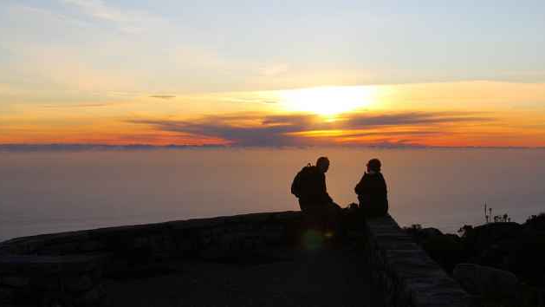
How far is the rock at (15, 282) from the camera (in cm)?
569.1
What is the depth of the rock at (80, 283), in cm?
571.9
